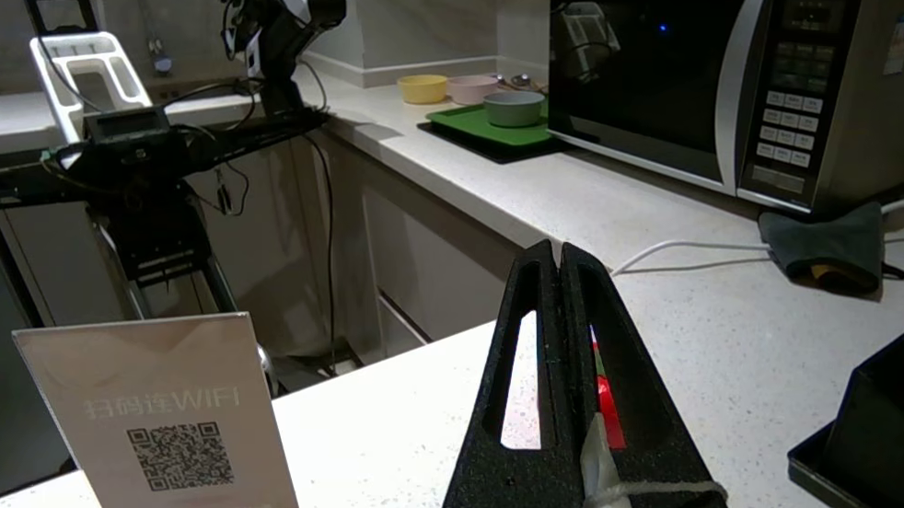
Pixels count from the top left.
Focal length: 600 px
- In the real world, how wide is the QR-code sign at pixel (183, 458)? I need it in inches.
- 1.7 inches
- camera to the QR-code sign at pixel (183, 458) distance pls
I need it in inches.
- 11.8 inches
